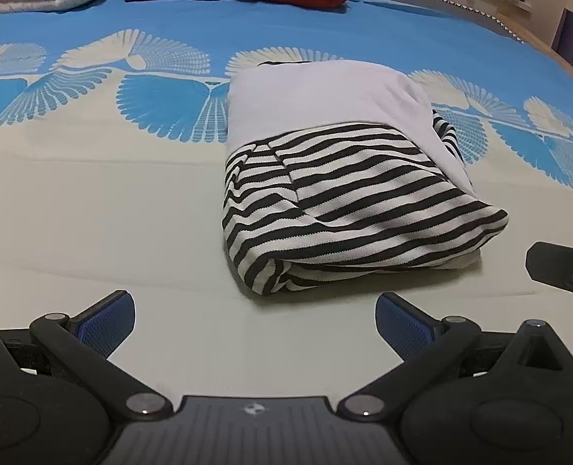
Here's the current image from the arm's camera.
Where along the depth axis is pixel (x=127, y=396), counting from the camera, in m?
Roughly 0.061 meters.
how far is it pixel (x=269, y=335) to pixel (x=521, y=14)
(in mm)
Around 1709 millimeters, point to point.
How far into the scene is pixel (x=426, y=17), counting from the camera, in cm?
92.4 centimeters, roughly.
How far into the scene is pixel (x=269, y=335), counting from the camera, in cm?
I'd say 26.4 centimeters.
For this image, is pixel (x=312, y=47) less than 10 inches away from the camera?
No.
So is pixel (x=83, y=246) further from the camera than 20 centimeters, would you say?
Yes.
